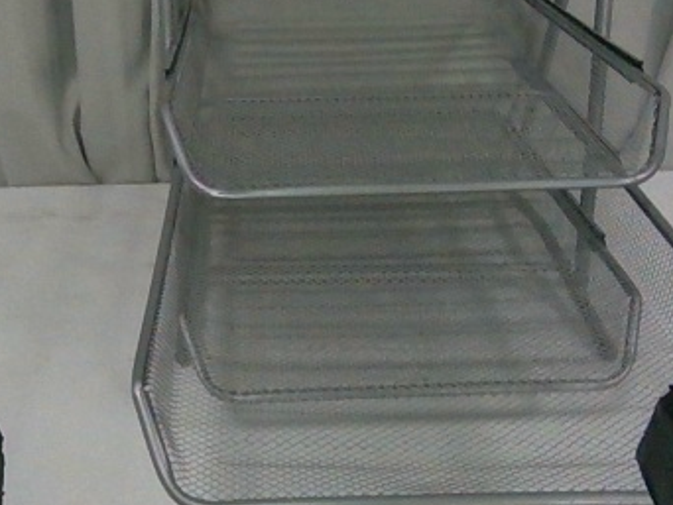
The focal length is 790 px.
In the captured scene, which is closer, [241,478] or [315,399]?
[241,478]

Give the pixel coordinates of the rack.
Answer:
(406, 162)

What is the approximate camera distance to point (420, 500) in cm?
30.2

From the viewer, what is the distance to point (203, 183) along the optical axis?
0.383 m

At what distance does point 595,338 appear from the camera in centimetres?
54.1

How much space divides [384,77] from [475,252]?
7.13 inches

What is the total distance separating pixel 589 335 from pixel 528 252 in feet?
0.417

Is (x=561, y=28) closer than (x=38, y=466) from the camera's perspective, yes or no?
No

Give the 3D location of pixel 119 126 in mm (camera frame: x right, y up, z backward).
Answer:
(-194, 113, -681)

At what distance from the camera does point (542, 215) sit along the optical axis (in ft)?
2.066

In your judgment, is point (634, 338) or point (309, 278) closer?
point (634, 338)

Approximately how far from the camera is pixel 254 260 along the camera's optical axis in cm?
64.8

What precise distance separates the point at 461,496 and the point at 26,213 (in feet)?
1.720

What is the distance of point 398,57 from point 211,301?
0.930 feet

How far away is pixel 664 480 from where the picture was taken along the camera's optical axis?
0.101 m

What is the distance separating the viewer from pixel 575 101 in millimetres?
572

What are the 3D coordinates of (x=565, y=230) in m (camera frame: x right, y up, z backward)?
(0.167, 0.016, -0.607)

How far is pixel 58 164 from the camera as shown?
706 millimetres
